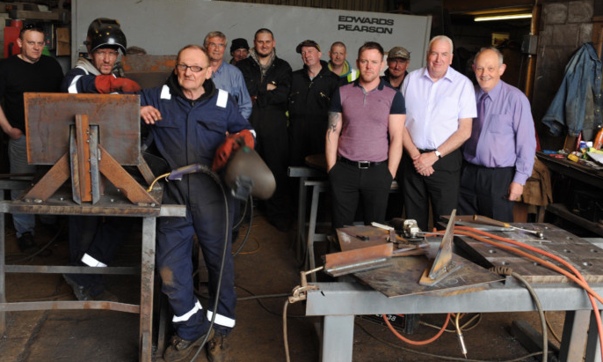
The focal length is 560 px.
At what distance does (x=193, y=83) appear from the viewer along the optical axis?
262 cm

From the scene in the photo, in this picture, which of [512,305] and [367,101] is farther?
[367,101]

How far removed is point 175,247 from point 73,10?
3.97 m

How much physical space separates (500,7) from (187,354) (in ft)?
19.5

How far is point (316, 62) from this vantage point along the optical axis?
16.2ft

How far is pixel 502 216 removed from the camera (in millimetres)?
3467

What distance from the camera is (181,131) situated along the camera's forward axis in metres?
2.66

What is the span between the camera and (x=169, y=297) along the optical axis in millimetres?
2684

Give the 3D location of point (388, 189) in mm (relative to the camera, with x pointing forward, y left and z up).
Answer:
(3583, -555, -56)

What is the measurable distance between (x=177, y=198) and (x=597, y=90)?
4.30 metres

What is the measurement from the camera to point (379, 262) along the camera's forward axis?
2098 millimetres

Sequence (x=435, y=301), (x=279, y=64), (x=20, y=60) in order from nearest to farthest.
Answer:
(x=435, y=301)
(x=20, y=60)
(x=279, y=64)

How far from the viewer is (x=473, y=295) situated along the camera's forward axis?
204 centimetres

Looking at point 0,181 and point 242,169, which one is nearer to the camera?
point 242,169

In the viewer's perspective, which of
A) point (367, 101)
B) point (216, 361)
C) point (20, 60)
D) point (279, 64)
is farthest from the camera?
point (279, 64)

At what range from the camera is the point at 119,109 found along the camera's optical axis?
2357 mm

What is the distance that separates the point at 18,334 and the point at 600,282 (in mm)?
2767

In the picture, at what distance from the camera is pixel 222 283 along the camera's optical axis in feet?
9.14

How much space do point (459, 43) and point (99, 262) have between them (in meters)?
7.78

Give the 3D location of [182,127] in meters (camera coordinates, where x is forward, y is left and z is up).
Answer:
(2.66, 0.56, 0.25)

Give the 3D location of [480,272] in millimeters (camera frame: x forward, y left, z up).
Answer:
(2049, -649, -331)

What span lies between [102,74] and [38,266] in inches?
44.7
